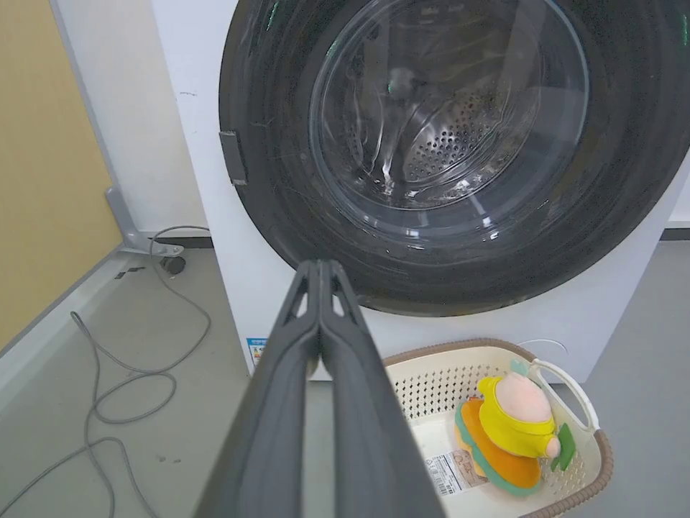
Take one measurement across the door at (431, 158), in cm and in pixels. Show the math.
Physical span ≈ 49.5 cm
Edge pixels: (224, 158), (688, 158)
Apparent span = 688 - 224 = 464 px
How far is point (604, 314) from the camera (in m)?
0.523
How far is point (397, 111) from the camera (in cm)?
44.1
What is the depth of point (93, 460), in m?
0.599
